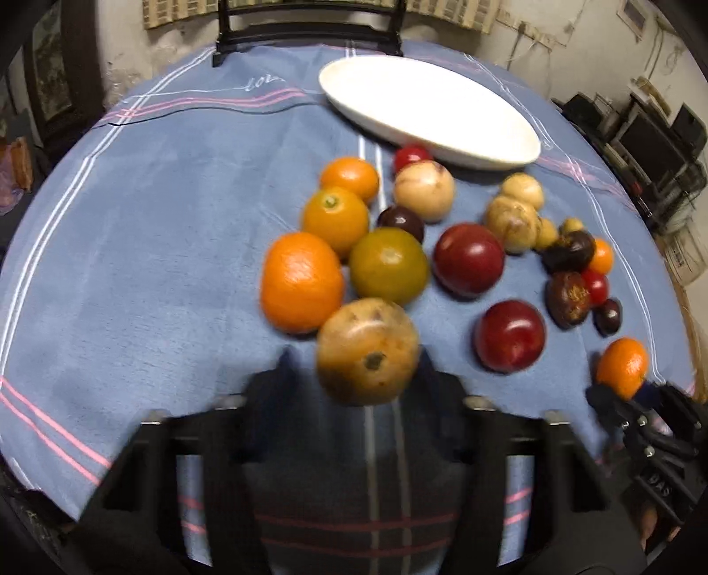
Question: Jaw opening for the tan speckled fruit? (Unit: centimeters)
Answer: around 4.2 cm

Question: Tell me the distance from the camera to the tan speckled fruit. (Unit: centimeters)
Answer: around 9.9 cm

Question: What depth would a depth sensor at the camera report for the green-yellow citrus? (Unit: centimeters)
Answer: around 11.5 cm

